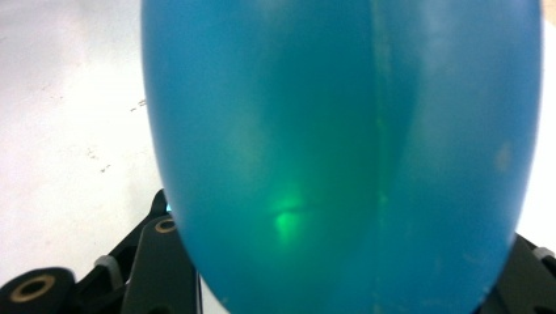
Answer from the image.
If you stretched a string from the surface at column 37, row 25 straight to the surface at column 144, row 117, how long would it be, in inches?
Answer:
6.4 in.
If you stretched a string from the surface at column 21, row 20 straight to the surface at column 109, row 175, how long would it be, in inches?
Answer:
8.0 in.
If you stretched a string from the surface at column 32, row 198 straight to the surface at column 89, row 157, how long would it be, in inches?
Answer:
1.8 in.
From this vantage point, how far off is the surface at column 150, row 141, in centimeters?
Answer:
21.2 cm.
